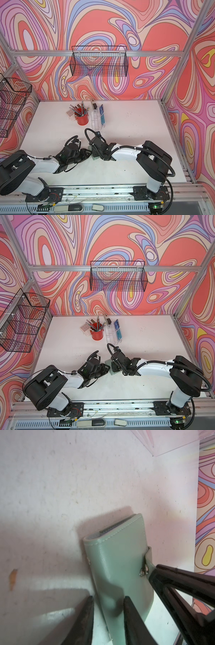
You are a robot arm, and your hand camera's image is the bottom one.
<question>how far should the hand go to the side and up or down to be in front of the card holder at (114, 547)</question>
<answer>Right 0.2 in; up 1.6 in</answer>
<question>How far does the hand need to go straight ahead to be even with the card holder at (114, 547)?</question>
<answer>~0.5 in</answer>
